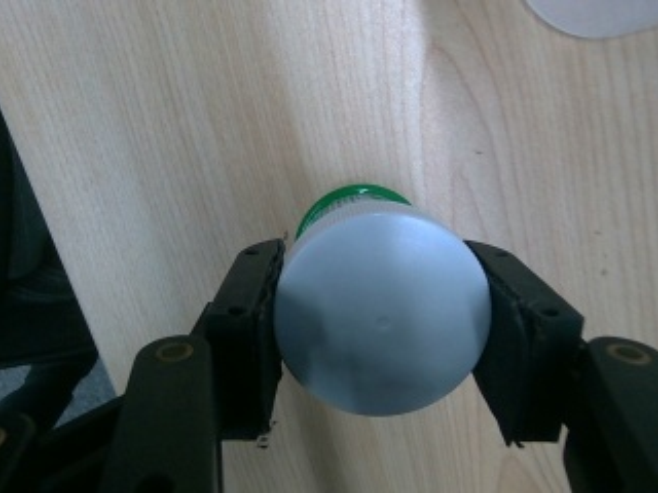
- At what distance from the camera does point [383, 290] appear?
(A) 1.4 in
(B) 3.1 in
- B
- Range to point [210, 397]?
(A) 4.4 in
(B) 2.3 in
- B
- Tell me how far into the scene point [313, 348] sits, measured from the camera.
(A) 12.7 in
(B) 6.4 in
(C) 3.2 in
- C
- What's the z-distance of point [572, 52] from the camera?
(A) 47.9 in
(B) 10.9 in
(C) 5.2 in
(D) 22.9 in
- C
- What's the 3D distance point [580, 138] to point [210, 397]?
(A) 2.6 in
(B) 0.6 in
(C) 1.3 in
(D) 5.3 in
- D
